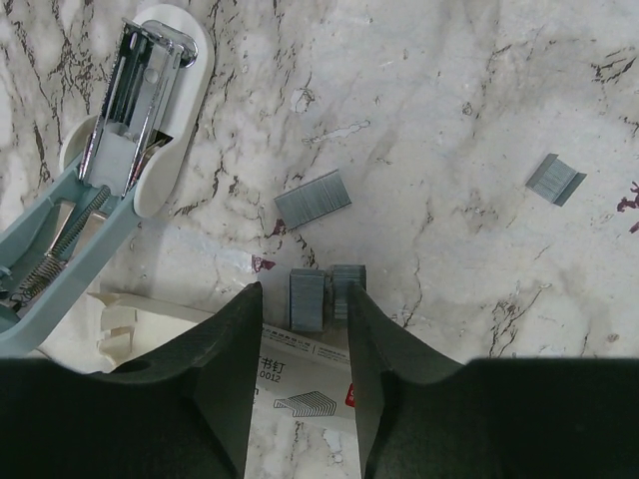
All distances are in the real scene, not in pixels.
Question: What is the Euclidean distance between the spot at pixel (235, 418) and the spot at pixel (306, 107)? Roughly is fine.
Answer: 10 centimeters.

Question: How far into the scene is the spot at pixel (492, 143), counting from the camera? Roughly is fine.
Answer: 13 centimeters.

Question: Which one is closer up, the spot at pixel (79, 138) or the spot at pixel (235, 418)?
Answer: The spot at pixel (235, 418).

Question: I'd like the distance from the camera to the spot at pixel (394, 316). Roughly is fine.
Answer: 15 centimeters.

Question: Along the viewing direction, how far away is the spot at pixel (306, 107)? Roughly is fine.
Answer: 13 centimeters.

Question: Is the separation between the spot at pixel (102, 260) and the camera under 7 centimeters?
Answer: No.

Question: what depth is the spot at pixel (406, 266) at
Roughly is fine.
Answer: 15 centimeters.

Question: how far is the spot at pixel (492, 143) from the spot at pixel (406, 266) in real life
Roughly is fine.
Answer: 5 centimeters.

